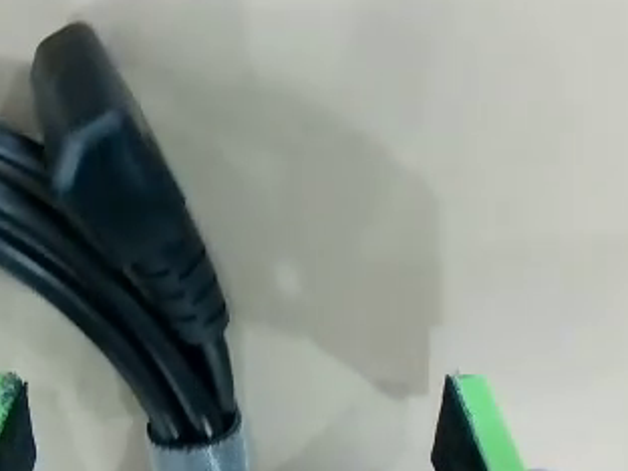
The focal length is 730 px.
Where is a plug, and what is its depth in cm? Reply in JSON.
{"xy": [113, 182], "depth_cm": 10.8}
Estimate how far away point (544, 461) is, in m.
0.161
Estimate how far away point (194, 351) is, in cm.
13.7
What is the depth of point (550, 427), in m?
0.158
